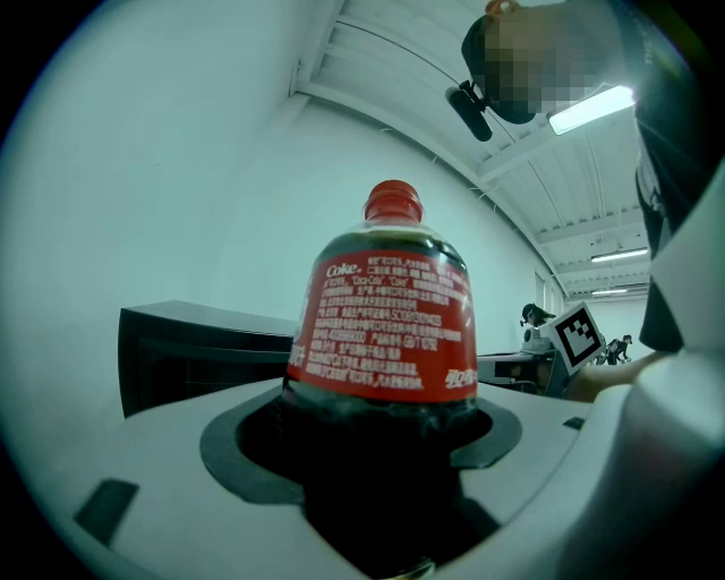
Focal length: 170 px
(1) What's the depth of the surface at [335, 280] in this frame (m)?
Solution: Roughly 0.090 m.
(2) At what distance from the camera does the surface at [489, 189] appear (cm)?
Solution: Roughly 153.6 cm.
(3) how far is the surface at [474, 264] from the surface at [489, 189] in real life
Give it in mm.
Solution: Roughly 1008 mm.
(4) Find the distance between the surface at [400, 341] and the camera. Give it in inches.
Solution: Roughly 2.9 in.
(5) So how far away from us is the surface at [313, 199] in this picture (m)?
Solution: Roughly 0.932 m.
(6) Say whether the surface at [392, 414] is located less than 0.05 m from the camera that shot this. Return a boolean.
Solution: False
